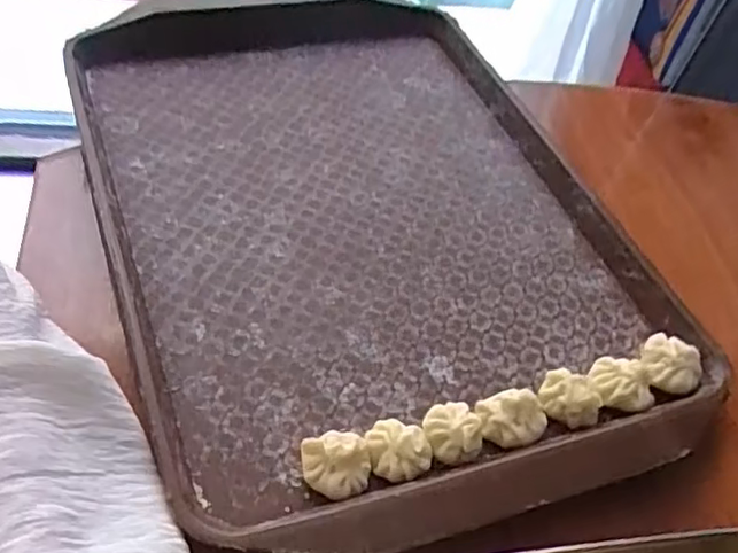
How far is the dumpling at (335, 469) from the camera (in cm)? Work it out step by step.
Endpoints: (300, 465), (371, 465)
Actual span: about 3.2 cm
Span in pixels = 371 - 300 = 71 px
Focal length: about 700 px
Depth = focal length * actual span / span in pixels = 700 * 3.2 / 71 = 31.5 cm
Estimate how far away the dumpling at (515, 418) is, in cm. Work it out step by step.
Endpoints: (483, 437), (545, 413)
Actual span: about 3.3 cm
Span in pixels = sqrt((545 - 483)^2 + (437 - 413)^2) = 66 px
Depth = focal length * actual span / span in pixels = 700 * 3.3 / 66 = 35.0 cm
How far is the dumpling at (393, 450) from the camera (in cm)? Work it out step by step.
Endpoints: (368, 450), (431, 450)
Actual span: about 3.0 cm
Span in pixels = 431 - 368 = 63 px
Depth = focal length * actual span / span in pixels = 700 * 3.0 / 63 = 33.3 cm
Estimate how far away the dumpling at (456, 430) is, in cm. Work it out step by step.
Endpoints: (452, 402), (452, 465)
Actual span: about 3.1 cm
Span in pixels = 465 - 402 = 63 px
Depth = focal length * actual span / span in pixels = 700 * 3.1 / 63 = 34.4 cm
